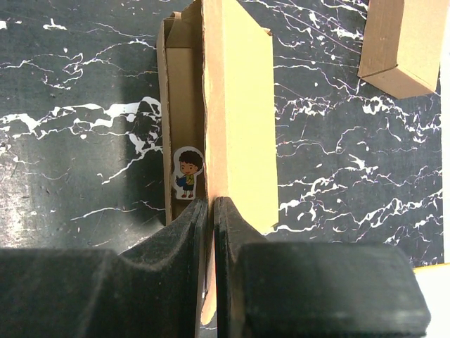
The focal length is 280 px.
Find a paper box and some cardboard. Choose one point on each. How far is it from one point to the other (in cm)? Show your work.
Paper box: at (216, 59), depth ≈ 14.4 cm
Cardboard: at (403, 31), depth ≈ 34.2 cm
Gap across the image ≈ 25.6 cm
Depth gap = 34.2 - 14.4 = 19.8 cm
Distance = √(gap across the image² + depth gap²) = √(25.6² + 19.8²) = 32.4 cm
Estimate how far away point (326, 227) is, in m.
0.362
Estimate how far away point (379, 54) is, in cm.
35.8
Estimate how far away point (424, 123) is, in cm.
45.3
